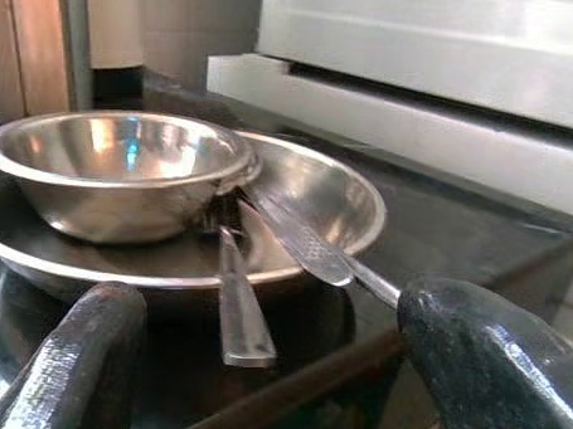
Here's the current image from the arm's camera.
<question>If the robot kept only the left half of the image, would the steel bowl near (x=115, y=165) still be visible?</question>
<answer>yes</answer>
<question>Taking x to grow rightward, would the offset dx = x_object - x_centre for the steel bowl near (x=115, y=165) be positive or negative?</question>
<answer>negative</answer>
